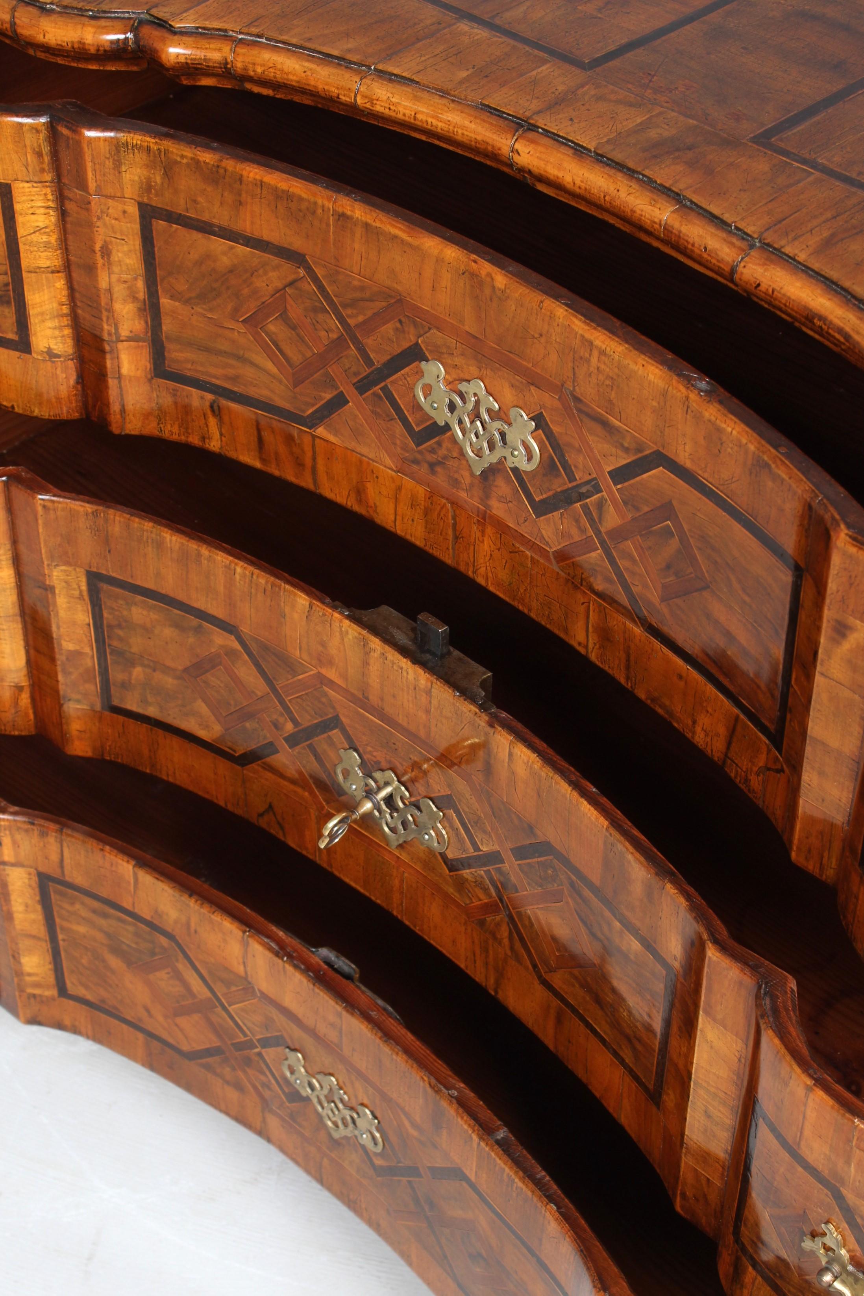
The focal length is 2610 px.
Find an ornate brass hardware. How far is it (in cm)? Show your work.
Pixel: (383, 808)
Edge pixels: (333, 771), (447, 839)
Size in the image = √((447 - 333)² + (839 - 771)²) = 133 px
True size ≈ 8.5 cm
Distance = focal length · true size / size in the image = 2610 · 8.5 / 133 = 166.8 cm
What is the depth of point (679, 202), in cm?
144.8
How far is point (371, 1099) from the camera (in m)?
1.708
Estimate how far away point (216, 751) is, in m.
1.802
